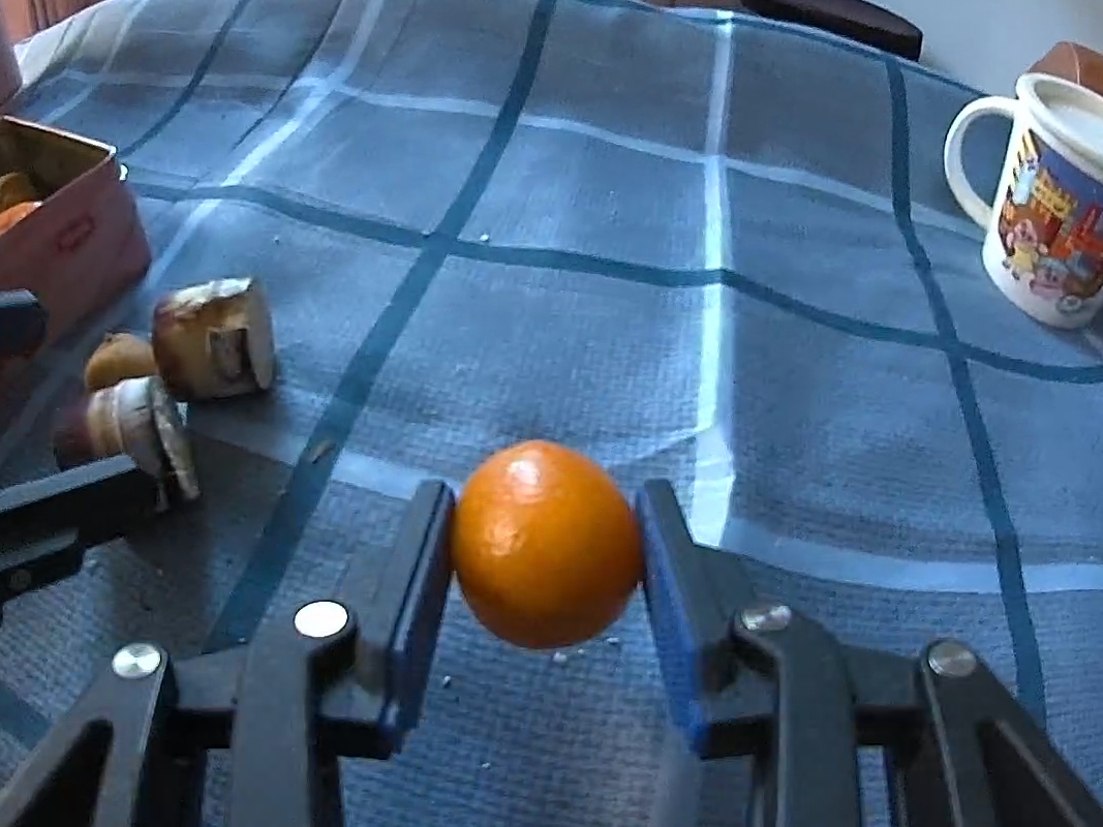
Which has the larger distance to the camera, the printed white mug or the orange seen at (546, 542)?
[1] the printed white mug [2] the orange
1
Width of the orange seen at (546, 542) please.
[1] 33 millimetres [2] 22 millimetres
1
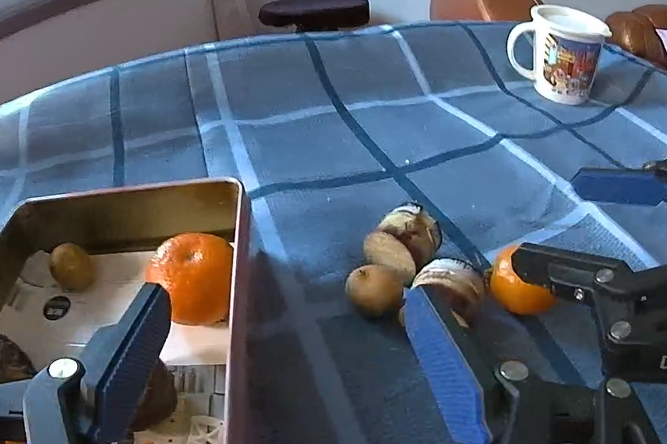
Width of the small brown fruit seen at (372, 288) please.
[1] 83 millimetres [2] 37 millimetres [3] 24 millimetres [4] 55 millimetres
3
